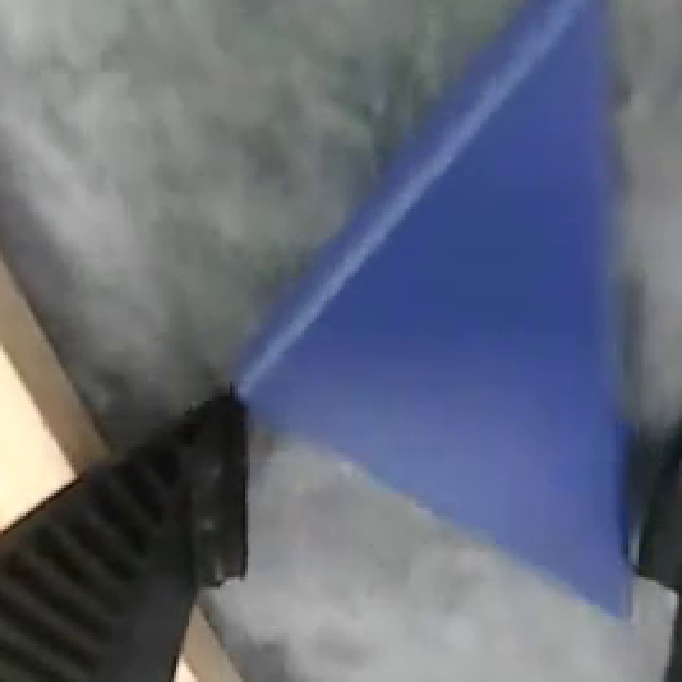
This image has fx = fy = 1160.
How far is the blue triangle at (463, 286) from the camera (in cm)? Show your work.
Physical size ~ 3.2 cm
Edges: (289, 293), (613, 281)
Apparent size = sqrt((613 - 289)**2 + (293 - 281)**2) = 324 px
Depth = focal length * physical size / apparent size = 1160 * 3.2 / 324 = 11.5 cm
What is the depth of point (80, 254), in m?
0.12
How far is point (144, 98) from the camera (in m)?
0.11
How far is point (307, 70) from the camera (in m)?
0.11
